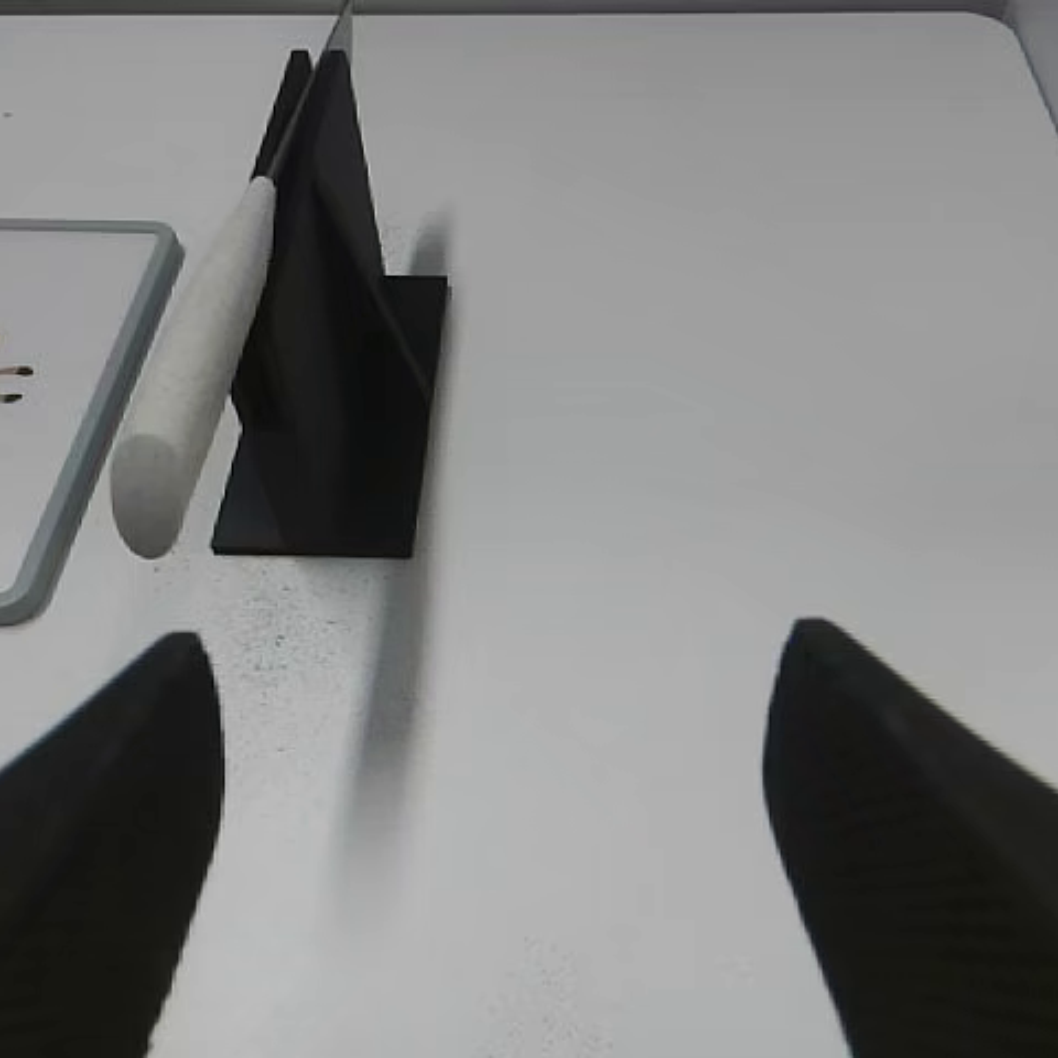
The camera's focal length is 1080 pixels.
### What depth would a depth sensor at the camera report for the white handle @ <181, 395>? (Unit: millimeters) Use a full sentence.
From the viewpoint of this photo, the white handle @ <181, 395> is 266 mm away.

### Does a 40 mm opening suffice to grasp the white handle @ <181, 395> across its width? Answer yes or no.
yes

